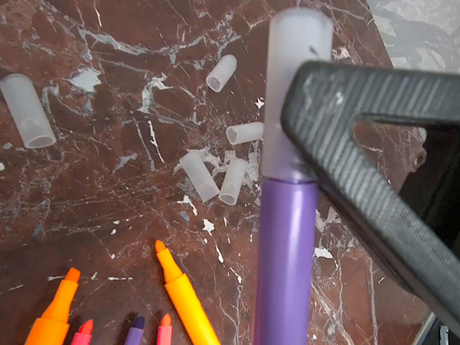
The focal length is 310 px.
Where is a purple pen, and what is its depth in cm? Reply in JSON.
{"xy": [300, 31], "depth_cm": 6.9}
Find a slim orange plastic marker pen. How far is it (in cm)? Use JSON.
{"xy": [180, 288], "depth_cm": 20.3}
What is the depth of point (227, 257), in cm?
24.6
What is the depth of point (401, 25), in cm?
64.7
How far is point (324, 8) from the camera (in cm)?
47.7
